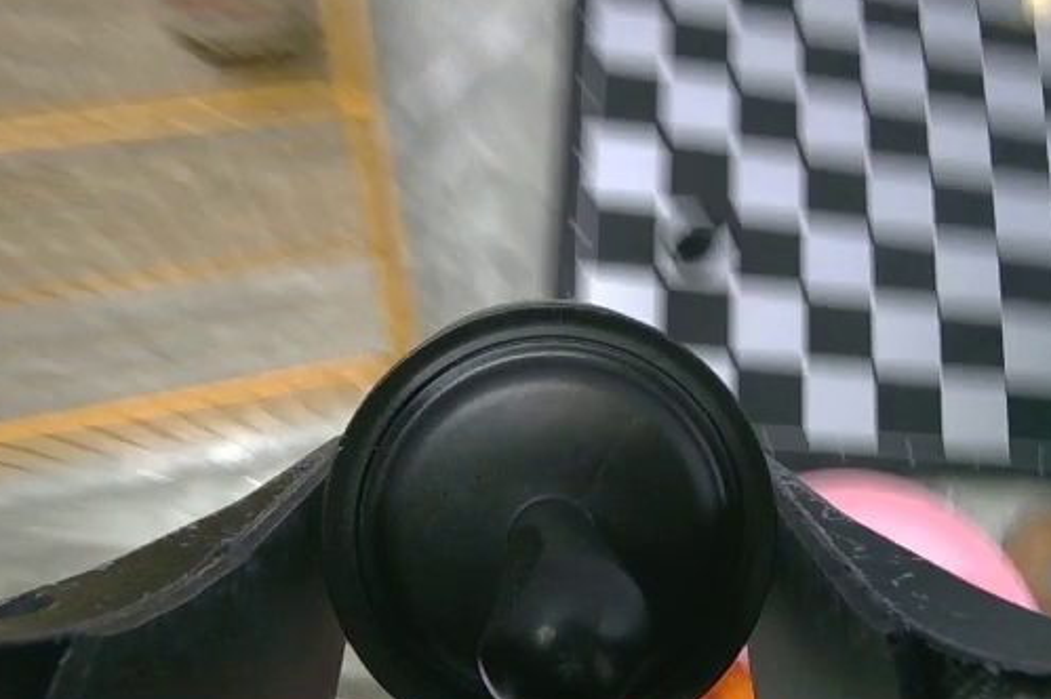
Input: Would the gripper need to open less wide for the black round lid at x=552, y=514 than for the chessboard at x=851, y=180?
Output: Yes
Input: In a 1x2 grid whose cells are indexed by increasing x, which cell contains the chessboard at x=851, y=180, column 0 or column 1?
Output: Column 1
